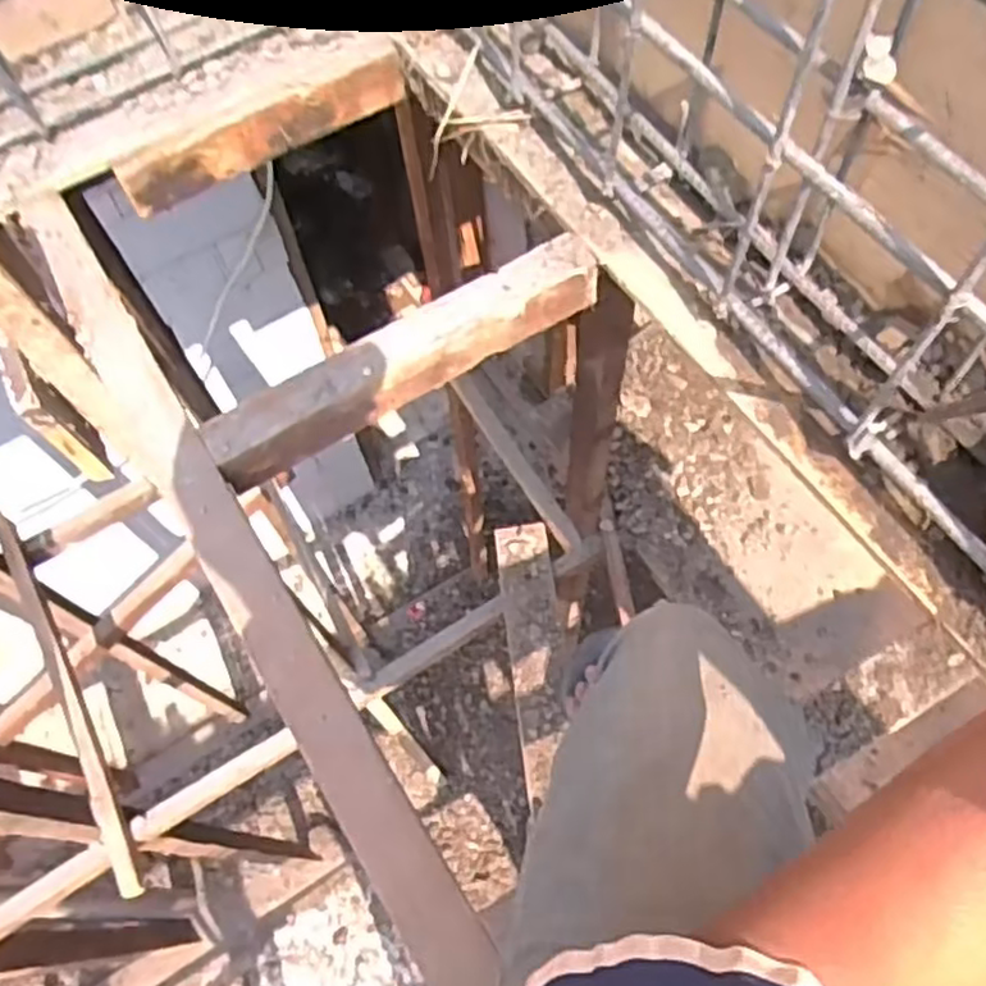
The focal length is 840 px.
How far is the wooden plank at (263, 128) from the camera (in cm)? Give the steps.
Endpoints: (124, 192), (402, 67)
Physical size ≈ 33.4 cm
Size in the image = √((402 - 124)² + (192 - 67)²) = 305 px
Depth = focal length × physical size / size in the image = 840 × 33.4 / 305 = 92.0 cm
